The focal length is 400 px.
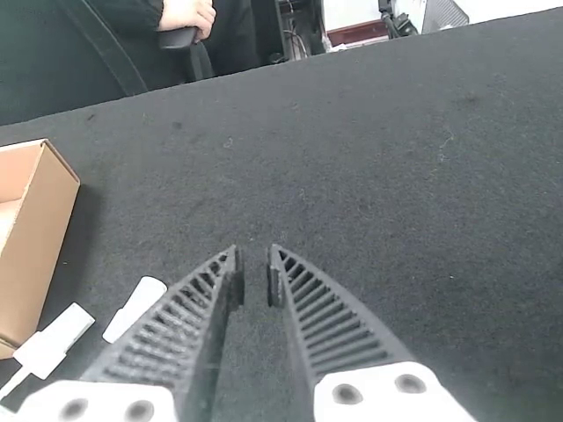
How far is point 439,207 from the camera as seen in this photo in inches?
11.60

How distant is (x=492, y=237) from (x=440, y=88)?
17.1 cm

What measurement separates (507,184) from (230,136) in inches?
9.55

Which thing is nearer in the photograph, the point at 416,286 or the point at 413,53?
the point at 416,286

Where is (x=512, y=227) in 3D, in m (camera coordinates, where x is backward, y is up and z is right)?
(-0.273, -0.013, 0.161)

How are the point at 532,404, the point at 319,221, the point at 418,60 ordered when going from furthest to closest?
1. the point at 418,60
2. the point at 319,221
3. the point at 532,404

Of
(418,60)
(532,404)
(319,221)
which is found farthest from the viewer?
(418,60)

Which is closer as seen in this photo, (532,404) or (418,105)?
(532,404)

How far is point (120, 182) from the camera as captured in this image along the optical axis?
1.255 ft

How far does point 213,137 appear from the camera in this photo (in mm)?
398

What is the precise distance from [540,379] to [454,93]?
9.96 inches

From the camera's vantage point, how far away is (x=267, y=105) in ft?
1.357

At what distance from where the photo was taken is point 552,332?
22.7 cm

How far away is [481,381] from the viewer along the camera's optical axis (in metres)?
0.218

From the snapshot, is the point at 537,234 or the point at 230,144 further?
the point at 230,144

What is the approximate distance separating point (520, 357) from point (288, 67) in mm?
356

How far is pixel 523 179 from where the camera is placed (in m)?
0.296

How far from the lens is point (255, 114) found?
40.9cm

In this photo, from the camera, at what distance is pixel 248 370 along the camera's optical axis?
0.247 meters

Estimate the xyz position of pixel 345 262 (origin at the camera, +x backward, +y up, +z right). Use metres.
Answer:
(-0.280, -0.038, 0.049)

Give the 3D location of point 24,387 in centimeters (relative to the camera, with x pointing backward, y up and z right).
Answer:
(-26.4, -11.9, -16.7)

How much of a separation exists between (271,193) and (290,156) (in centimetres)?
4.5

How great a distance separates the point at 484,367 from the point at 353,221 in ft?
0.410
